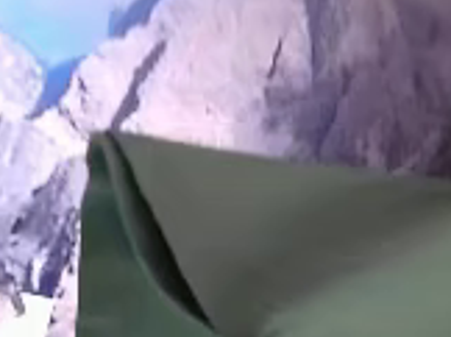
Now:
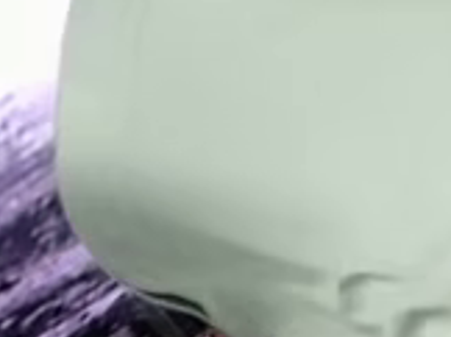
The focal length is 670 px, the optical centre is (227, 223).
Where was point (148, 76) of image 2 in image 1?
out of view
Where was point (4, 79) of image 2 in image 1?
out of view
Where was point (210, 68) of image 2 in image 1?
out of view
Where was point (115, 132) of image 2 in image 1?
out of view
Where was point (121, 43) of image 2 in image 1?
out of view
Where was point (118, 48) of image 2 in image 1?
out of view
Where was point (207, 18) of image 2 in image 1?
out of view
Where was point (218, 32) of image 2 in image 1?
out of view
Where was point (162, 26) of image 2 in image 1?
out of view
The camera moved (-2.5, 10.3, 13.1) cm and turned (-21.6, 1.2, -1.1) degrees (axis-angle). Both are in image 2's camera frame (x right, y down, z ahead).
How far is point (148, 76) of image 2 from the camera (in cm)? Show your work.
Match in image 1: out of view, so can't triangulate
Estimated depth: about 20.1 cm
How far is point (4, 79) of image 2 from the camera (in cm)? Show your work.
Match in image 1: out of view, so can't triangulate
Estimated depth: about 18.4 cm
